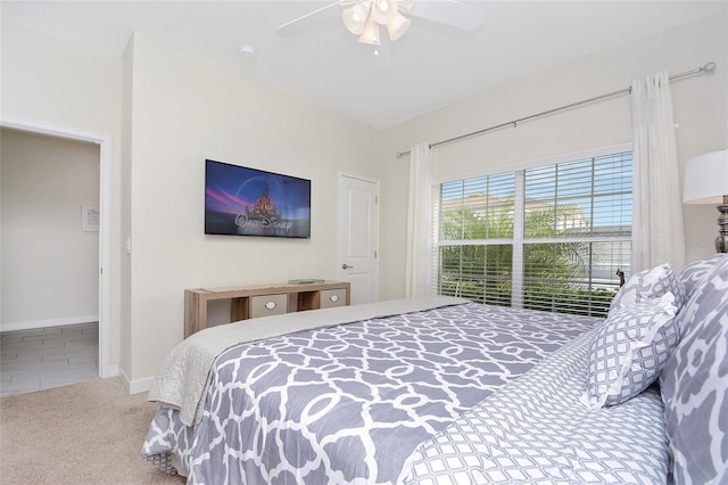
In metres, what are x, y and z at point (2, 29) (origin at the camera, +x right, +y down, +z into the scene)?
(-2.58, -1.53, 2.46)

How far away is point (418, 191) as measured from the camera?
3.89 meters

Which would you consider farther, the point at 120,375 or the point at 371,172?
the point at 371,172

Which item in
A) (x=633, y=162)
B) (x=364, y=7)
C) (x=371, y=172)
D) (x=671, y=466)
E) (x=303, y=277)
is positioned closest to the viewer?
(x=671, y=466)

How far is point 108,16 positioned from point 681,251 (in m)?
4.28

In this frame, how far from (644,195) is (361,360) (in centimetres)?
249

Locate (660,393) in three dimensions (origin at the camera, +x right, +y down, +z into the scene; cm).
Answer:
(81, 41, 94)

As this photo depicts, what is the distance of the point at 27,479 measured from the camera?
61.0 inches

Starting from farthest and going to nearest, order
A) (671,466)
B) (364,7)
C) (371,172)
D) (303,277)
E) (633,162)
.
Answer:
(371,172)
(303,277)
(633,162)
(364,7)
(671,466)

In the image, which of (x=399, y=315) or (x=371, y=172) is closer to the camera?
(x=399, y=315)

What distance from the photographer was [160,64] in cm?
274

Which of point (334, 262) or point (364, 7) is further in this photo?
point (334, 262)

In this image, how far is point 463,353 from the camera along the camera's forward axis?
1.31 meters

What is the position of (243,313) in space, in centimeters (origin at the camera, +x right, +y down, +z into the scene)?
(-101, 60, 288)

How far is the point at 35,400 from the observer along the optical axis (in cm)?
232

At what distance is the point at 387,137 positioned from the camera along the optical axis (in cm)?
450

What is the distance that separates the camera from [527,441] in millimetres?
685

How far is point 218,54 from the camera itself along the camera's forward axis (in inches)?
114

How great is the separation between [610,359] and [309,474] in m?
0.84

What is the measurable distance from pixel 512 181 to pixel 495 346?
2363 millimetres

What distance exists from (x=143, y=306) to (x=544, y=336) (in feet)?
8.96

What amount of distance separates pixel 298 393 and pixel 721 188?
228cm

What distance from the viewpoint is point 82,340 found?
381cm
